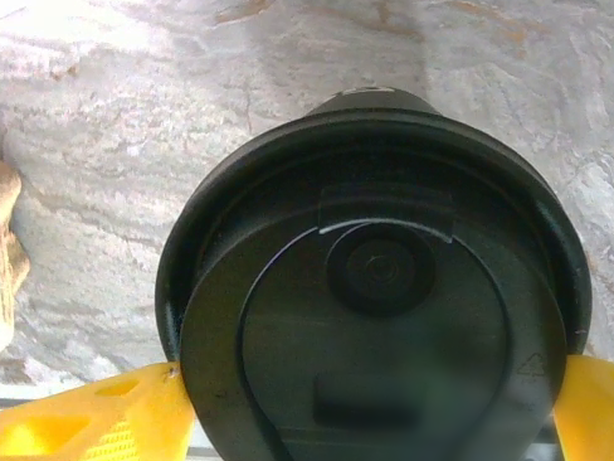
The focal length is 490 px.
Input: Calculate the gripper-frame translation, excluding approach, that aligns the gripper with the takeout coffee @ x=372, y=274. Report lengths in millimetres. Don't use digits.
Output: zero millimetres to the left / twenty-five millimetres up
